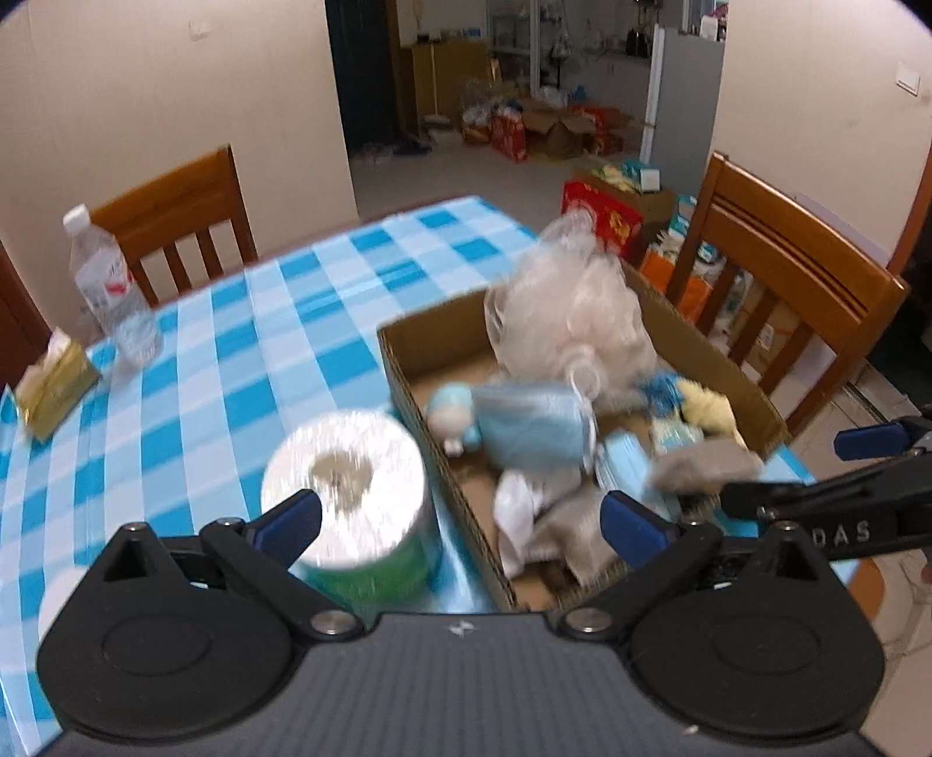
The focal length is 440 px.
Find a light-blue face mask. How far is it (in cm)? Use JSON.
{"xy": [532, 427], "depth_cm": 27.5}
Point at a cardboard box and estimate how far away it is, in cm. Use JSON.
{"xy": [438, 345], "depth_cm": 38.7}
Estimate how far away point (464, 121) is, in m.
3.19
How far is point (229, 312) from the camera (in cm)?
50.4
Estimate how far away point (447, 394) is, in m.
0.32
